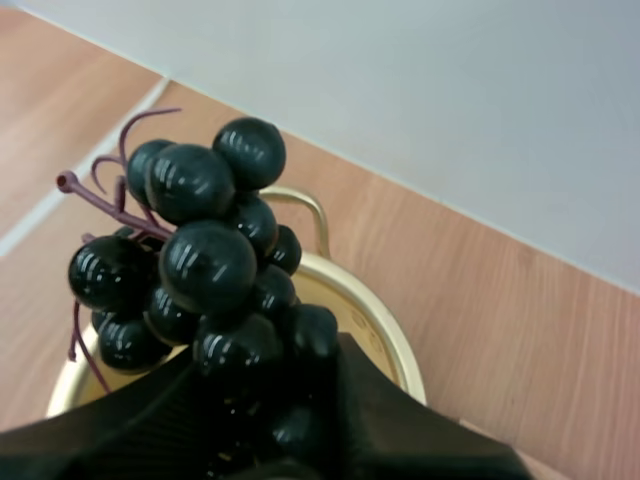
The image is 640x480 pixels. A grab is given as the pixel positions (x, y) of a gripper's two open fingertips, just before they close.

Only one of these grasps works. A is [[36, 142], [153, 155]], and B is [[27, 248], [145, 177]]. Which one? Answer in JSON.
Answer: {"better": "B", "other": "misses"}

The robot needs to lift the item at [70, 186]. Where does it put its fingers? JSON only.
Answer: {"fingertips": [[72, 252], [138, 208]]}

